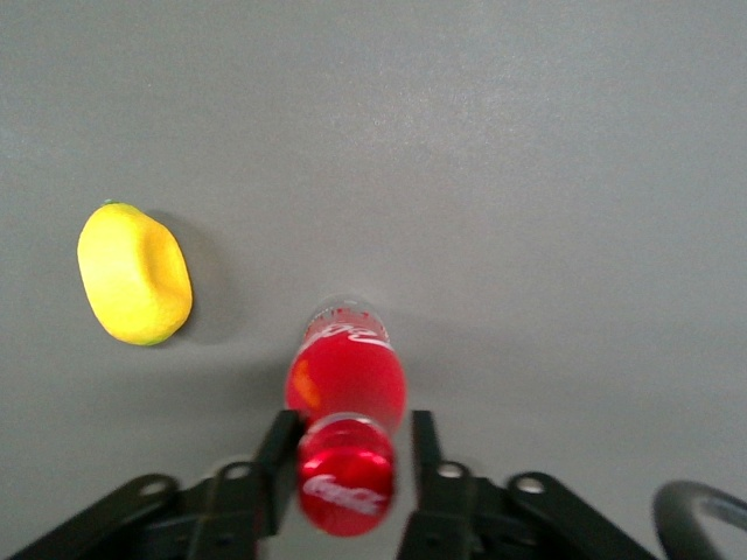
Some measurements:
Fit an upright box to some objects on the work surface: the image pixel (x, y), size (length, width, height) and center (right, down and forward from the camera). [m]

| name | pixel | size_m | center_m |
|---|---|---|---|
| yellow lemon | [134, 274] | [0.079, 0.042, 0.053] | [-0.132, -0.005, 0.260] |

